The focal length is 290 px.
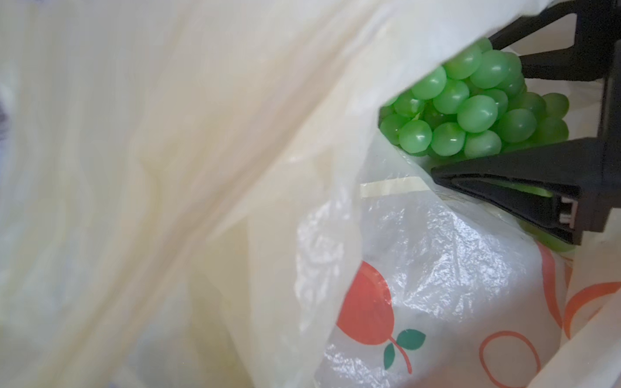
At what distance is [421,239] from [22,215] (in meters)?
0.188

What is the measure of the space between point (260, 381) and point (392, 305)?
0.277 feet

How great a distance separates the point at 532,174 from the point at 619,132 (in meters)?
0.028

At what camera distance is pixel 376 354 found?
0.137 metres

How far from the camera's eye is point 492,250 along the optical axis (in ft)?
0.510

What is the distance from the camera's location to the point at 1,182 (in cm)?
12.0

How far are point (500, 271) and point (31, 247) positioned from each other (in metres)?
0.218

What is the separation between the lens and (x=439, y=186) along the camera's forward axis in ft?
0.541

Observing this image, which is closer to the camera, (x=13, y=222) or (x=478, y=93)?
(x=13, y=222)

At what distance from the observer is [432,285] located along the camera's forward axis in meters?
0.146

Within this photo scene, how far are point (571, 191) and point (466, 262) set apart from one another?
0.049 metres

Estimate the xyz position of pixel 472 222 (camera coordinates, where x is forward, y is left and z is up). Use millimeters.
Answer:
(159, -83, -14)

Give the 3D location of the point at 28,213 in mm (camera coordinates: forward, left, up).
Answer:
(121, 128, -8)

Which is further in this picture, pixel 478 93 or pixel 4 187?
pixel 478 93

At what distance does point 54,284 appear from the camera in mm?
115

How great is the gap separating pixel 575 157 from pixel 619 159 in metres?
0.013

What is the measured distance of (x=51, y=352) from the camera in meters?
0.107

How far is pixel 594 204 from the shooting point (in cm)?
12.8

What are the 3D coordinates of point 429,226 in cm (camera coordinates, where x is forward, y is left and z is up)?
(15.5, -6.0, -1.6)

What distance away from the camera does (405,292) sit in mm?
144
